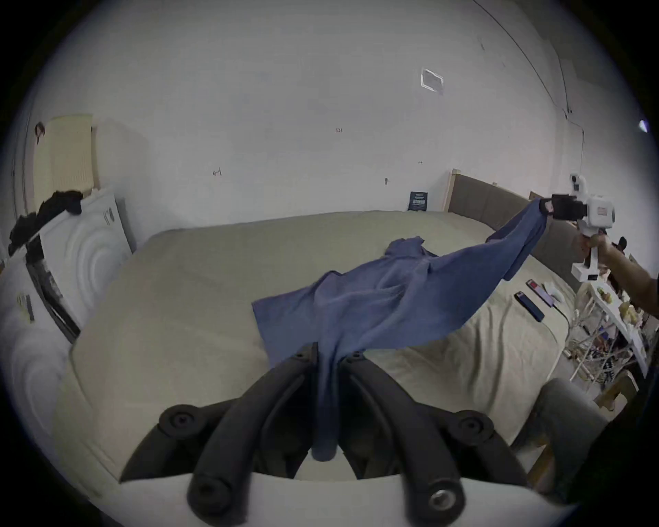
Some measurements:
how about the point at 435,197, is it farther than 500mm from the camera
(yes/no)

yes

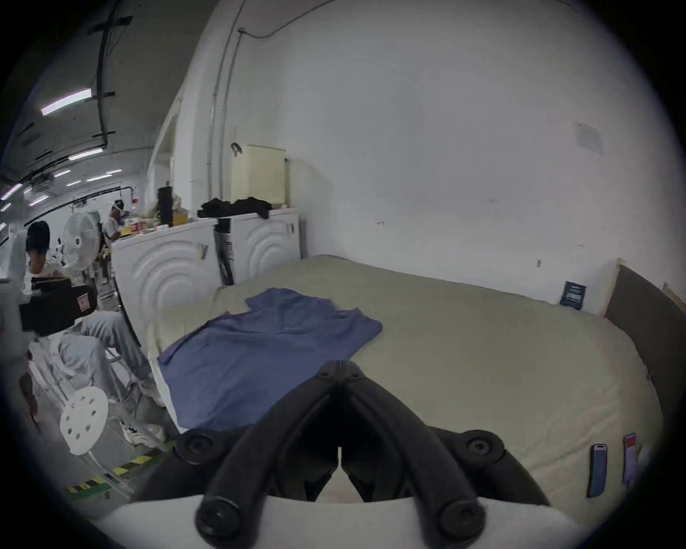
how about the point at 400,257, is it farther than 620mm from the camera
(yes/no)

yes

